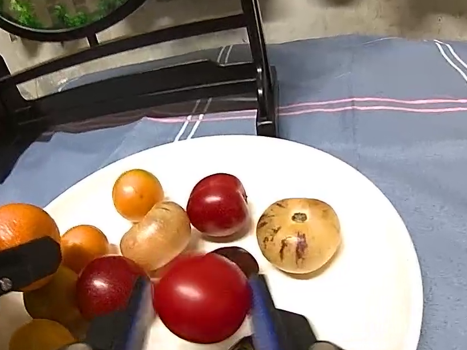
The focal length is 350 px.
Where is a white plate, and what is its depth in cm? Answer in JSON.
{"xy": [362, 304], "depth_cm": 15.2}
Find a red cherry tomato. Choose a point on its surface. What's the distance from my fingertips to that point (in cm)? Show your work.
Where the fingertips would meet: at (203, 293), depth ~ 12.9 cm
Red cherry tomato: at (200, 298), depth ~ 10.2 cm
Forward = object depth - fingertip depth = 10.2 - 12.9 = -2.7 cm
Right of the fingertips ~ -0.1 cm
Down from the fingertips ~ -0.6 cm
Distance = sqrt(forward**2 + right**2 + down**2) = sqrt((-2.7)**2 + (-0.1)**2 + (-0.6)**2) = 2.8 cm
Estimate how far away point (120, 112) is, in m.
0.384
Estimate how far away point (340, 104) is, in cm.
30.3
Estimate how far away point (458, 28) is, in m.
0.667
